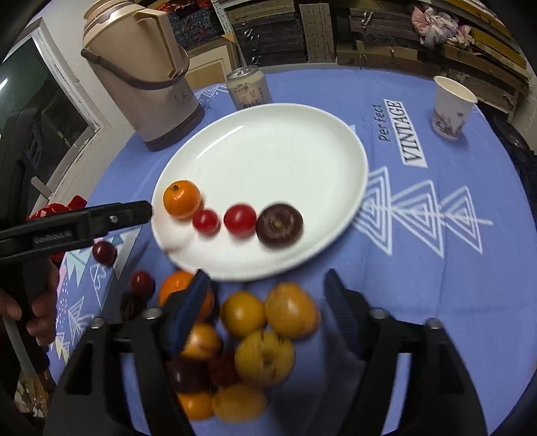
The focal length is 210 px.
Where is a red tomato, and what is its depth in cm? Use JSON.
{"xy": [239, 218], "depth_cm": 18.8}
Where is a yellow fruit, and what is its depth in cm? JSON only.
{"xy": [243, 311], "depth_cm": 14.4}
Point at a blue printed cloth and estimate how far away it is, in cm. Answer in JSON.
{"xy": [440, 239], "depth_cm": 15.1}
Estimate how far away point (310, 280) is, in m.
0.175
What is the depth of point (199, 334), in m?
0.150
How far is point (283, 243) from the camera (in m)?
0.176
